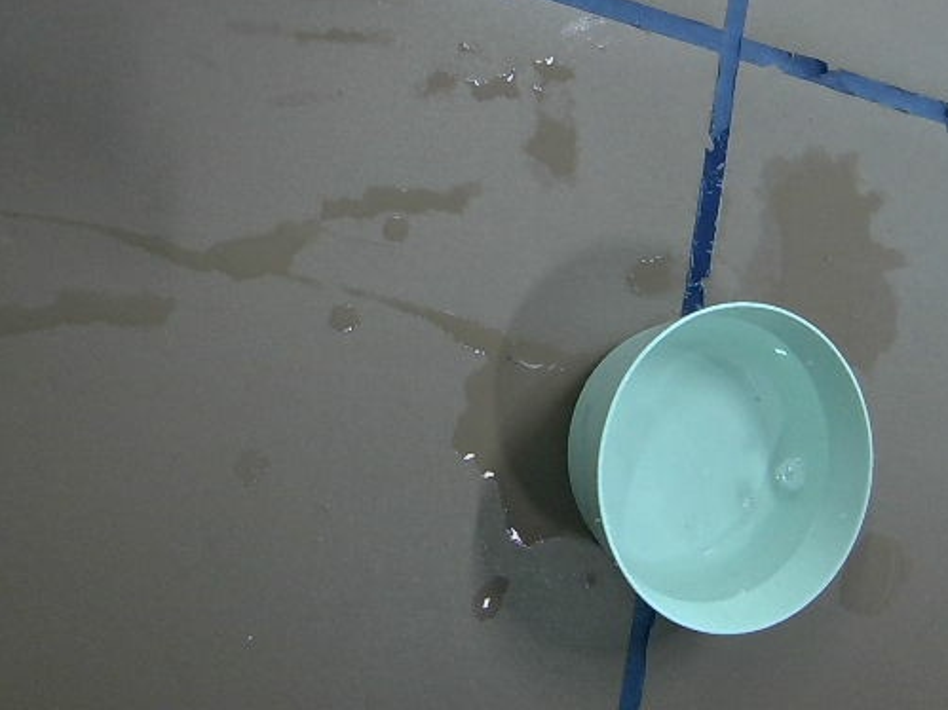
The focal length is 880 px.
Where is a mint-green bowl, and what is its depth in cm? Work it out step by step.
Position in the image: (720, 439)
Endpoints: (673, 322), (782, 620)
Size in the image = √((782 - 673)² + (620 - 322)²) = 317 px
Actual size ≈ 11.6 cm
Depth = focal length · actual size / size in the image = 880 · 11.6 / 317 = 32.2 cm
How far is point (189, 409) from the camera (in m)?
0.30
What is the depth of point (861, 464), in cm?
34.2
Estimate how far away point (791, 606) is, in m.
0.33
